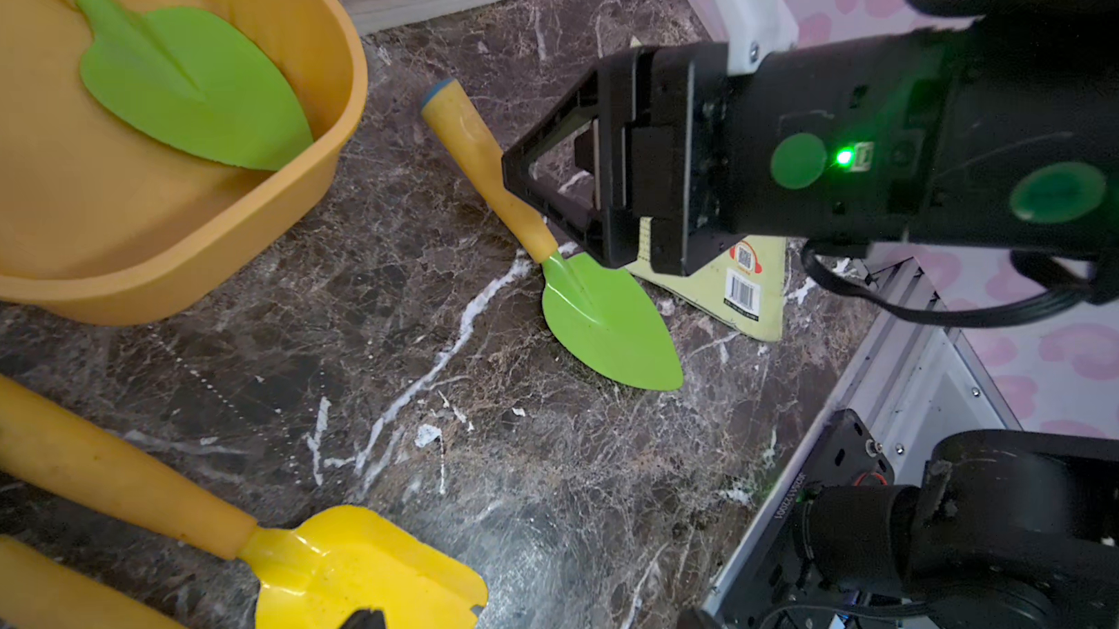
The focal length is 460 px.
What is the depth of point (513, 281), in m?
0.28
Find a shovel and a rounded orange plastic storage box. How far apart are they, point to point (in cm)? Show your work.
Shovel: pixel (602, 316), depth: about 29.3 cm
Rounded orange plastic storage box: pixel (41, 207), depth: about 18.8 cm
Gap in the image plane: about 24.6 cm
Depth gap = 29.3 - 18.8 = 10.5 cm
Straight-line distance = sqrt(gap in the image plane^2 + depth gap^2) = sqrt(24.6^2 + 10.5^2) = 26.7 cm
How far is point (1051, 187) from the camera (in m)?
0.11
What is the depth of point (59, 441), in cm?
15.9
